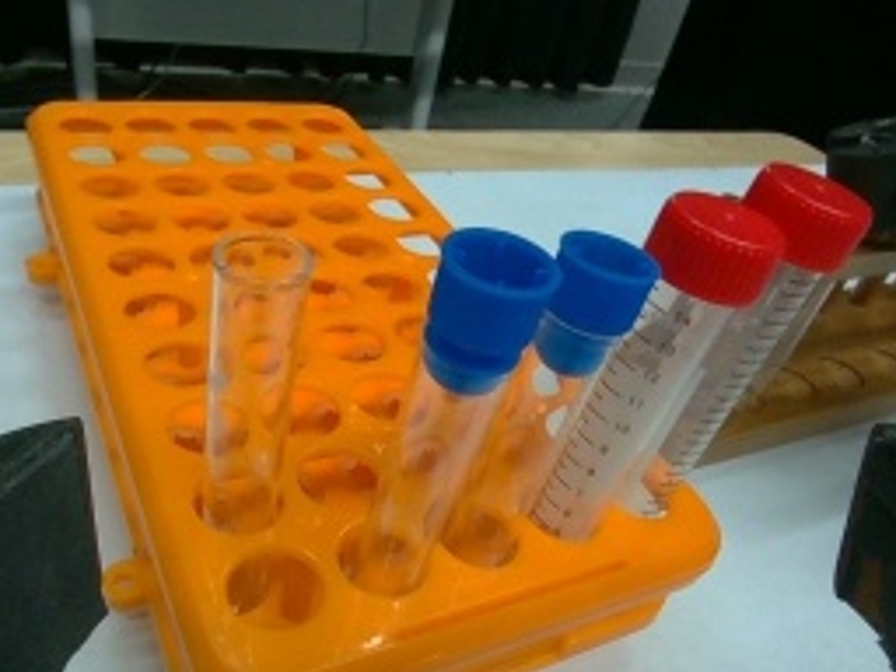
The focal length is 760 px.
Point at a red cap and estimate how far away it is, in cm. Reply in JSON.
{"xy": [813, 208], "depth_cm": 12.7}
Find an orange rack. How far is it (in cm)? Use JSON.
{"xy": [309, 659], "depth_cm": 13.3}
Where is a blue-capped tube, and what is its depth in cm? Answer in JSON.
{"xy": [495, 281], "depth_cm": 10.6}
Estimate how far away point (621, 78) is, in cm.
260.2
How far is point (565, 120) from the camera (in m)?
2.325
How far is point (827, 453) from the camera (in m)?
0.289
